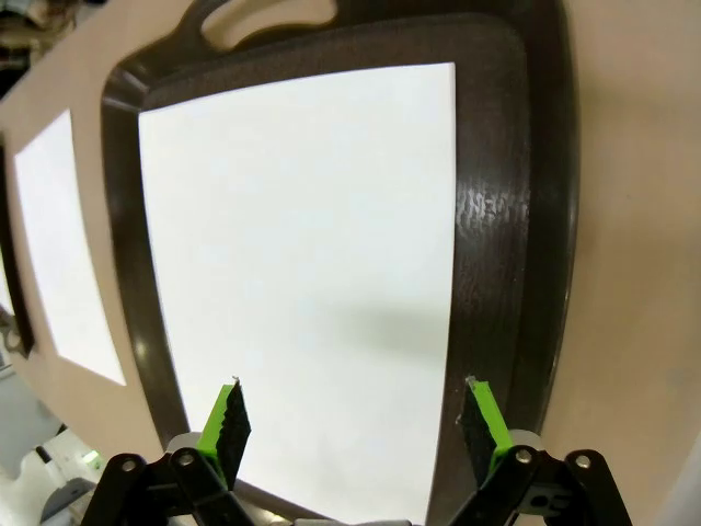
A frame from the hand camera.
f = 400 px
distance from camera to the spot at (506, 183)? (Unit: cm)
about 15.3 centimetres
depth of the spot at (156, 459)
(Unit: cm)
about 39.1 centimetres
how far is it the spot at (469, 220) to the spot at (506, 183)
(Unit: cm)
about 2.3 centimetres
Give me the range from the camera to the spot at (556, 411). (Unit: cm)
about 17.3 centimetres
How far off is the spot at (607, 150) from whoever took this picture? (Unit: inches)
about 5.3 inches
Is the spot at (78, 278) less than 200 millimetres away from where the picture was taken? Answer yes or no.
no
